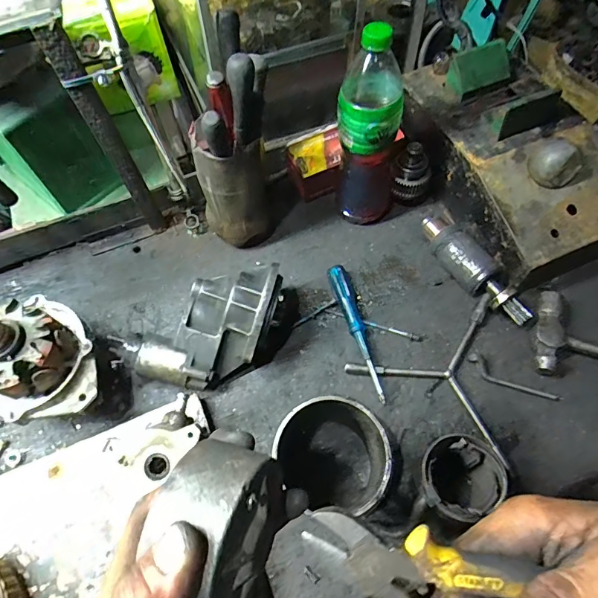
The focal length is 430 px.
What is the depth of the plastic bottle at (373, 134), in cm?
55.6
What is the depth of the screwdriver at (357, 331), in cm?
56.6
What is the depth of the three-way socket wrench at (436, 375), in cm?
54.6
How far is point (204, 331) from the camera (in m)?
0.478
